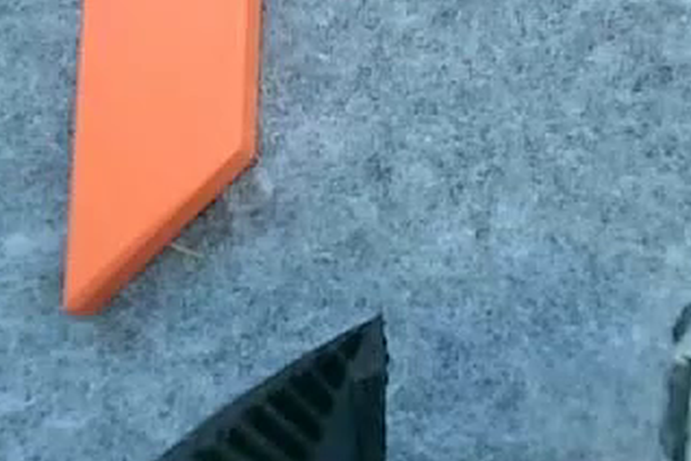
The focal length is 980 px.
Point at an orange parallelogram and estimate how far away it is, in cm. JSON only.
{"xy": [166, 72], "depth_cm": 14.0}
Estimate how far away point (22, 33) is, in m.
0.153
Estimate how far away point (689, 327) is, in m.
0.115
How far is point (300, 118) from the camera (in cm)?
14.5
